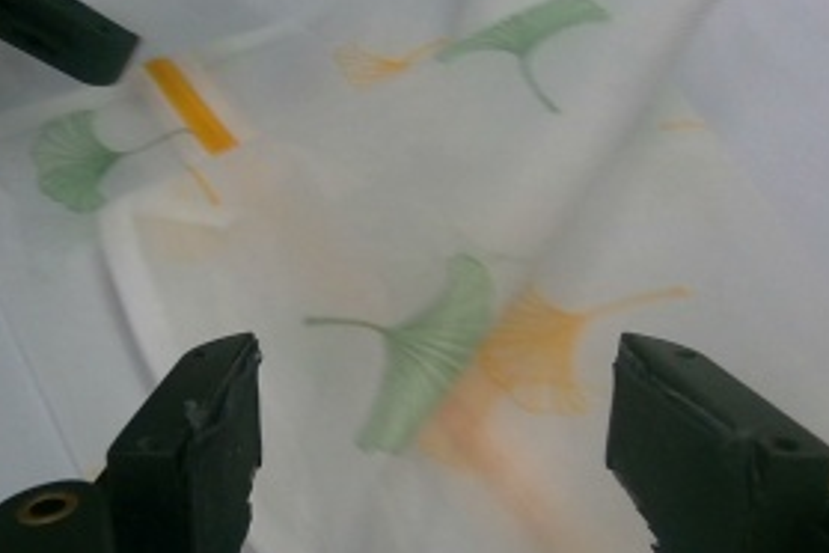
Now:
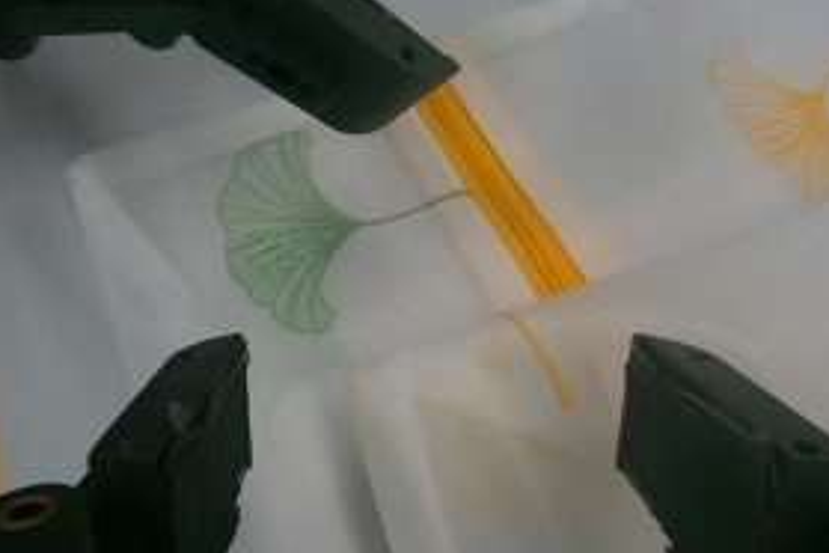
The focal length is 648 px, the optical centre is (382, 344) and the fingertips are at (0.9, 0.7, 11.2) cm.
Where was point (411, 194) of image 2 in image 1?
[155, 134]
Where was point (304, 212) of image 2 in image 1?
[88, 153]
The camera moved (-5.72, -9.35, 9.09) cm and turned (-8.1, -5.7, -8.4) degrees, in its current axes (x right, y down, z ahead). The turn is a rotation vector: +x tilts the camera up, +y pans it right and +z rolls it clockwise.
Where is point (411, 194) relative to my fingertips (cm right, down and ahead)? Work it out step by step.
In image 1: (155, 134)
Lens distortion: small
Corrected for the turn = (155, 134) rotated by (8.1, 5.7, 8.4) degrees = (254, 7)
Parallax in y = 7 - 194 = -187 px
Pixels from centre = 7 - 344 = -337 px
Depth = (focal length * move down - pixels from centre * move ahead) / parallax = (648 * (-9.35) - (-337) * 9.09) / (-187) = (-6058.8 - (-3063.33)) / (-187) = -2995.47 / (-187) = 16.0 cm
Right of the camera = (x - centre x) * depth / focal length = (411 - 382) * 16.0 / 648 = 0.7 cm
Down from the camera = (y - centre y) * depth / focal length = (194 - 344) * 16.0 / 648 = -3.7 cm
From the fingertips = (right, down, depth) - fingertips = (0.7, -3.7, 16.0) - (0.9, 0.7, 11.2) = (-0.2, -4.4, 4.8) cm
Would the fingertips close on that exact spot? no
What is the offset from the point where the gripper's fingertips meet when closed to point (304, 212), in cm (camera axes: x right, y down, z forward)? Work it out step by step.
In image 1: (88, 153)
Lens distortion: small
Corrected for the turn = (88, 153) rotated by (8.1, 5.7, 8.4) degrees = (186, 20)
Parallax in y = 20 - 212 = -192 px
Pixels from centre = 20 - 344 = -324 px
Depth = (focal length * move down - pixels from centre * move ahead) / parallax = (648 * (-9.35) - (-324) * 9.09) / (-192) = (-6058.8 - (-2945.16)) / (-192) = -3113.64 / (-192) = 16.2 cm
Right of the camera = (x - centre x) * depth / focal length = (304 - 382) * 16.2 / 648 = -1.9 cm
Down from the camera = (y - centre y) * depth / focal length = (212 - 344) * 16.2 / 648 = -3.3 cm
From the fingertips = (right, down, depth) - fingertips = (-1.9, -3.3, 16.2) - (0.9, 0.7, 11.2) = (-2.8, -4.0, 5.0) cm
Would the fingertips close on that exact spot? no
